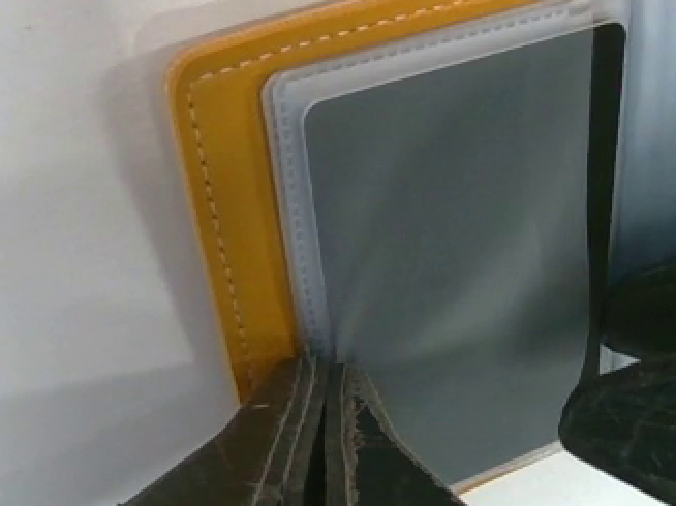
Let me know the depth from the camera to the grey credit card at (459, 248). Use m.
0.150 m
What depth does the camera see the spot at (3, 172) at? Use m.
0.122 m
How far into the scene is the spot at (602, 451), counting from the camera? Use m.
0.142 m
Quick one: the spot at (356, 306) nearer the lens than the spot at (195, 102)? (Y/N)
N
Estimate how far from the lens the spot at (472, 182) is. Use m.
0.146 m
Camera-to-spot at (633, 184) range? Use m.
0.160 m
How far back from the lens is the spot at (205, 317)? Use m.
0.143 m
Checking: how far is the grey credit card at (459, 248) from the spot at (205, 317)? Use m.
0.043 m
